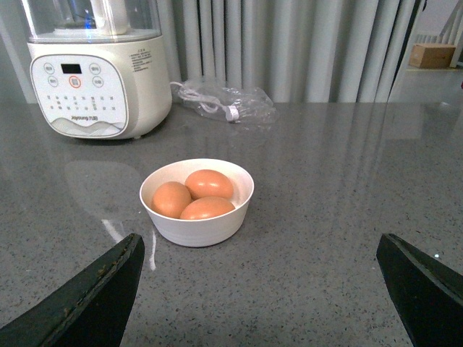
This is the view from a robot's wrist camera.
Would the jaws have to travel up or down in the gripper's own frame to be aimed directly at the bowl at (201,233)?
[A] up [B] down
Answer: B
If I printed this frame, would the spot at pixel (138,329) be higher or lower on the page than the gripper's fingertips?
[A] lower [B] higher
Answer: A
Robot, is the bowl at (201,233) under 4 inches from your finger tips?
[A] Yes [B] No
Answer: B
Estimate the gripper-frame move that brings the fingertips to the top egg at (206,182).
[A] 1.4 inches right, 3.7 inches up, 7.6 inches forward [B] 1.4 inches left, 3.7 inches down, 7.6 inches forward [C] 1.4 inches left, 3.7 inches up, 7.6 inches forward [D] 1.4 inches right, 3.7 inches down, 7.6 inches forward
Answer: B
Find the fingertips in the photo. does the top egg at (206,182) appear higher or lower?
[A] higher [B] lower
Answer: A
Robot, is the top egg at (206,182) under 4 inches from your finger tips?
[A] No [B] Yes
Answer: A
